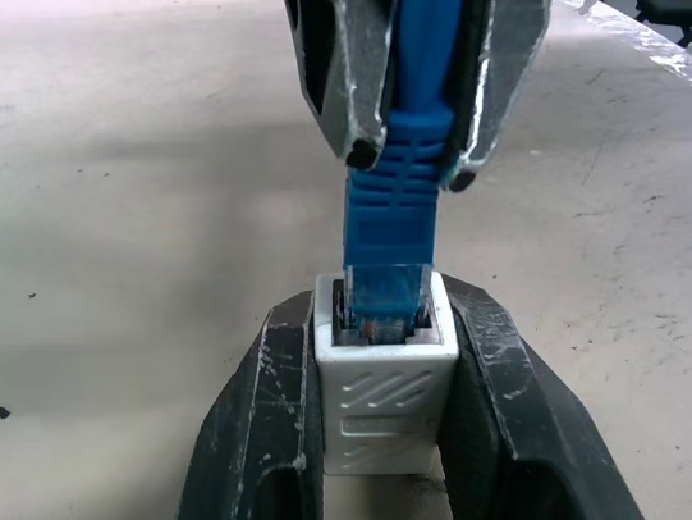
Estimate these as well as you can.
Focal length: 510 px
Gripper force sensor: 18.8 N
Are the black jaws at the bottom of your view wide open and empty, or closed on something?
Closed on something

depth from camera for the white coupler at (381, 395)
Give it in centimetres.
7.8

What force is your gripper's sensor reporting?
18.8 N

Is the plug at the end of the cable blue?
Yes, it's blue

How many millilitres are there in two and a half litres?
2,500 millilitres

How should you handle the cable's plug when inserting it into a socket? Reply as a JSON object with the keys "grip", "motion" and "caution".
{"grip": "firm but gentle, on the plug's body", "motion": "line it up with the opening and push straight in", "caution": "don't force it or bend the clear plastic clip"}

